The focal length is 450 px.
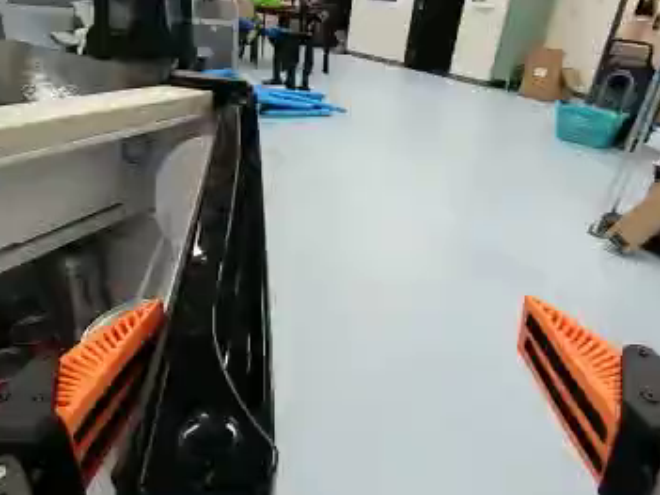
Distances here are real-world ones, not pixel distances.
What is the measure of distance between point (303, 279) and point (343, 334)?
29.9 cm

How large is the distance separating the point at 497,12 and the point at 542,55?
35.20 inches

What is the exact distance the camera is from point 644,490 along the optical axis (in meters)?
0.113

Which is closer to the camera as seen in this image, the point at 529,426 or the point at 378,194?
the point at 529,426

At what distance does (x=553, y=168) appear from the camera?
3176 mm

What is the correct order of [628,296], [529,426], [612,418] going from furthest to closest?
[628,296], [529,426], [612,418]

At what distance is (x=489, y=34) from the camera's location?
6.110 meters

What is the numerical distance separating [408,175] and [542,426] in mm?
1763

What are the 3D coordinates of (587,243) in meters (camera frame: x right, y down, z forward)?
(1.242, -0.021, 2.141)

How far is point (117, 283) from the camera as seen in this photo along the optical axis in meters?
0.666

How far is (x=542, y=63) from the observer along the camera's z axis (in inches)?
227.23

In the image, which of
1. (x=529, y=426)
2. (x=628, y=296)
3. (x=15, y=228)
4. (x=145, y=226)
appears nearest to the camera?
(x=15, y=228)

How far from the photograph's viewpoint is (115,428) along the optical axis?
150 mm

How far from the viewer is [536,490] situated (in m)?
0.994

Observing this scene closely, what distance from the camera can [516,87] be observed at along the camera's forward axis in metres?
6.503

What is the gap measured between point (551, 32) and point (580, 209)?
16.091 feet

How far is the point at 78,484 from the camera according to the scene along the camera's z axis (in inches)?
5.07

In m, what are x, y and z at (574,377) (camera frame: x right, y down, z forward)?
(0.075, 0.039, 0.140)

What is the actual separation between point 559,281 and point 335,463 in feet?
4.086

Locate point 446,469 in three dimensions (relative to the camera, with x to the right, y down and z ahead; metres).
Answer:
(0.255, 0.480, 1.016)

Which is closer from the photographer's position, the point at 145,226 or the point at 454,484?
the point at 145,226

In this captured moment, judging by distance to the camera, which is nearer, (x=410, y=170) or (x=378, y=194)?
(x=378, y=194)

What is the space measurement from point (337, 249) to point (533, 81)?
544.3 cm
